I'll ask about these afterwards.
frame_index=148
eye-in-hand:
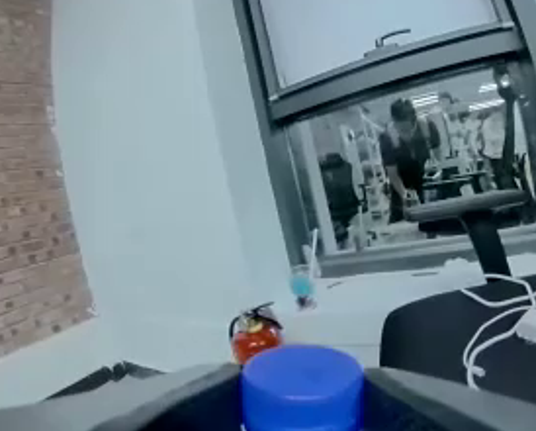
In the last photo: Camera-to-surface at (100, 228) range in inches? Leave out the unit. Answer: 50.4
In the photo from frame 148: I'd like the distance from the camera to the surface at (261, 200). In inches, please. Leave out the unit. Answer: 38.7
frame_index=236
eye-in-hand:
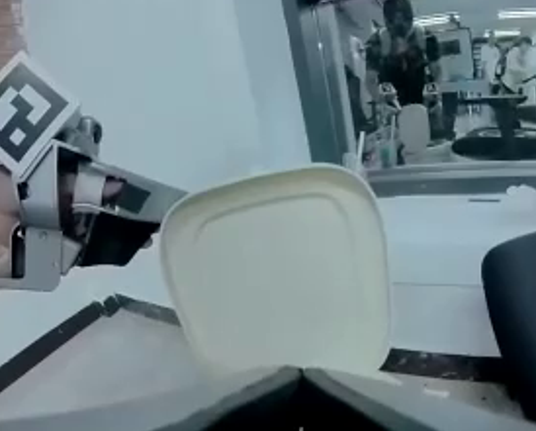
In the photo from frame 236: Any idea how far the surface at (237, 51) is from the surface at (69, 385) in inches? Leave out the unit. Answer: 47.4
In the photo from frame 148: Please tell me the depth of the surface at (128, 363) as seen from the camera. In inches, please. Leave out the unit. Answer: 54.2
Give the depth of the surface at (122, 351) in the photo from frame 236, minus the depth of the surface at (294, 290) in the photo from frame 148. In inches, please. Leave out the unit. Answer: 8.2
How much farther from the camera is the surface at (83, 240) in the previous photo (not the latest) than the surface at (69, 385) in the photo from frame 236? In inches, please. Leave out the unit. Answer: 20.1
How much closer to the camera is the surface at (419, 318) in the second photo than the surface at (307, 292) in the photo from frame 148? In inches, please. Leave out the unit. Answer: 8.5
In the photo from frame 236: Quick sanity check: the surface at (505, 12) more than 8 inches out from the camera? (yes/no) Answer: yes
